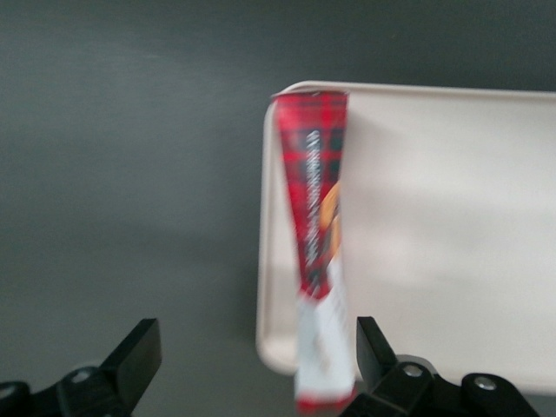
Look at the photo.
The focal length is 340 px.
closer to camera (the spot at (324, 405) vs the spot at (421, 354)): spot at (324, 405)
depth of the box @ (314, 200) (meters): 0.204
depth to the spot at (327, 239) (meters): 0.211
